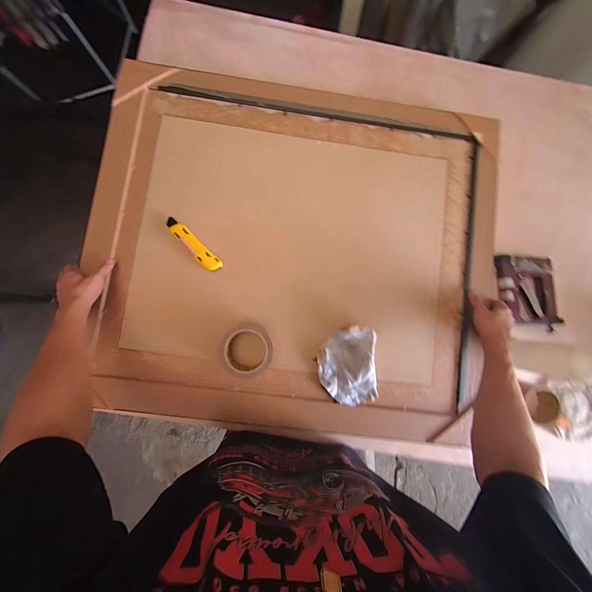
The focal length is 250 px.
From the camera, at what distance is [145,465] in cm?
125.8

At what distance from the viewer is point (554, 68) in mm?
1060

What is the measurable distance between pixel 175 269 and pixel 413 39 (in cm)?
138.6

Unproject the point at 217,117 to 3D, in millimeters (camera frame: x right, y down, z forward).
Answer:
(-181, -411, 576)

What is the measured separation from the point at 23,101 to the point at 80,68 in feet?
1.231

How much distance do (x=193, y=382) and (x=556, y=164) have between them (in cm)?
104.2

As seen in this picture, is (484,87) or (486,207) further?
(484,87)

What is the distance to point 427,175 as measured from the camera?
58.8 cm

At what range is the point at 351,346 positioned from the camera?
0.516 meters

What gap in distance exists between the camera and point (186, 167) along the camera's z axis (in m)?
0.555

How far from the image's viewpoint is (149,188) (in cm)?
54.4

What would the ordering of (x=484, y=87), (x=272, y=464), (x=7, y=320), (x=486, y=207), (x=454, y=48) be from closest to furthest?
1. (x=272, y=464)
2. (x=486, y=207)
3. (x=484, y=87)
4. (x=454, y=48)
5. (x=7, y=320)

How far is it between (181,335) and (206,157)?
396 millimetres

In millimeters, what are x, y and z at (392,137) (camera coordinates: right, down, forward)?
(229, -377, 592)

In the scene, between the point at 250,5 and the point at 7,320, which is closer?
the point at 7,320

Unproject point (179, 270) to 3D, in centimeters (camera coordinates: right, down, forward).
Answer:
(-25.0, -5.4, 53.4)

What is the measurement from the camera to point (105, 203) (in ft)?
1.746

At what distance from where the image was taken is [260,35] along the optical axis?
631mm

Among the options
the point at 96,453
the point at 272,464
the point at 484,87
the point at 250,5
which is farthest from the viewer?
the point at 250,5

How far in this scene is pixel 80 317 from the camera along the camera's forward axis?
41.1 cm

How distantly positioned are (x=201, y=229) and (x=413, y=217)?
48.1cm

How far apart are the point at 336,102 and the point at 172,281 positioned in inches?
21.79

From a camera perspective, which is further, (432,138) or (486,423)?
(432,138)
